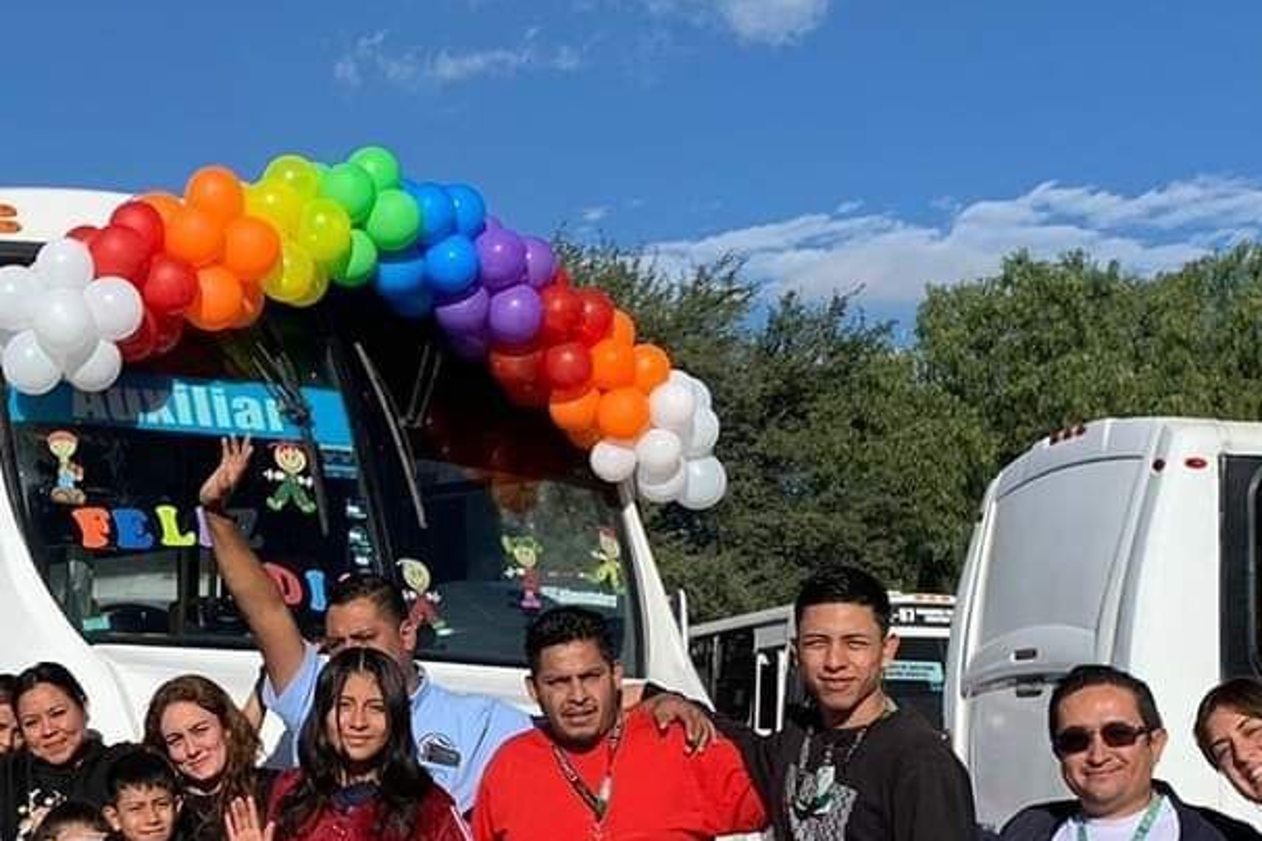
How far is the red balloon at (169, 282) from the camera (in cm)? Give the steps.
Endpoints: (180, 261), (159, 315)
Physical size ≈ 17.7 cm
Apparent size = √((180 - 159)² + (315 - 261)²) = 58 px
Focal length ≈ 2110 px
Distance from the camera = focal length · physical size / apparent size = 2110 · 17.7 / 58 = 643.9 cm
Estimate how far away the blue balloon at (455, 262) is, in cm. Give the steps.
Endpoints: (453, 232), (453, 298)
Physical size ≈ 21.0 cm
Apparent size = 298 - 232 = 66 px
Distance from the camera = focal length · physical size / apparent size = 2110 · 21.0 / 66 = 671.4 cm
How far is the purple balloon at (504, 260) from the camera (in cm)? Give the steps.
Endpoints: (493, 220), (493, 292)
Physical size ≈ 22.9 cm
Apparent size = 292 - 220 = 72 px
Distance from the camera = focal length · physical size / apparent size = 2110 · 22.9 / 72 = 671.1 cm
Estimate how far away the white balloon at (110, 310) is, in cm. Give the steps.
Endpoints: (102, 276), (129, 339)
Physical size ≈ 20.4 cm
Apparent size = √((129 - 102)² + (339 - 276)²) = 69 px
Distance from the camera = focal length · physical size / apparent size = 2110 · 20.4 / 69 = 623.8 cm
